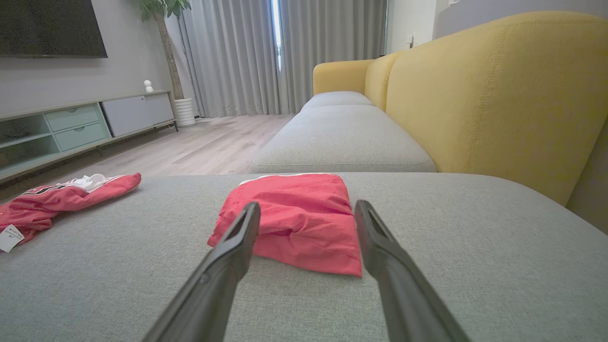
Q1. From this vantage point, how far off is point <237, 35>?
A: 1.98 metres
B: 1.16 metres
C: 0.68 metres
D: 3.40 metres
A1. D: 3.40 metres

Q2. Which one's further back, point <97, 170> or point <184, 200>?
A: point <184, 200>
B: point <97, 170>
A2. B: point <97, 170>

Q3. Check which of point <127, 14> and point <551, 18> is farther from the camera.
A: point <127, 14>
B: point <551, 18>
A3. A: point <127, 14>

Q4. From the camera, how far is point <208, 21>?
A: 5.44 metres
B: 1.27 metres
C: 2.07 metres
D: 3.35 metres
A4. D: 3.35 metres

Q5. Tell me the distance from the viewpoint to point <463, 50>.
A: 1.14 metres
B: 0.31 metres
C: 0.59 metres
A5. C: 0.59 metres

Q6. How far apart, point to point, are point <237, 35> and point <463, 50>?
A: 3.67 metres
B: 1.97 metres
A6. A: 3.67 metres

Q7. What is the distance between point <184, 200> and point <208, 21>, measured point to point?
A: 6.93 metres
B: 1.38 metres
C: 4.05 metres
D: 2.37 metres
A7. C: 4.05 metres

